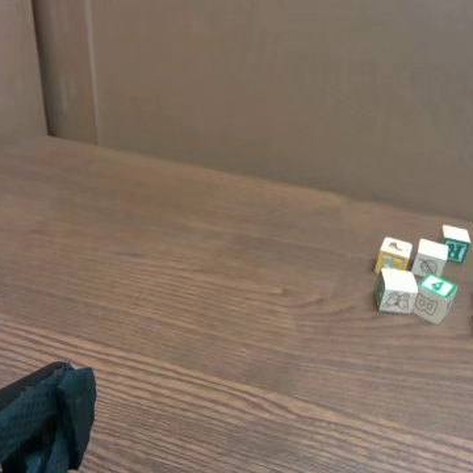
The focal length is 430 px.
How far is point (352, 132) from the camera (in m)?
0.608
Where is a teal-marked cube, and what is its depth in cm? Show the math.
Location: (455, 235)
Edge pixels: (456, 227), (456, 262)
Apparent size = 262 - 227 = 35 px
Actual size ≈ 4.0 cm
Depth = focal length * actual size / apparent size = 430 * 4.0 / 35 = 49.1 cm
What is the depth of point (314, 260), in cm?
46.4
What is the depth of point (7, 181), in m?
0.538
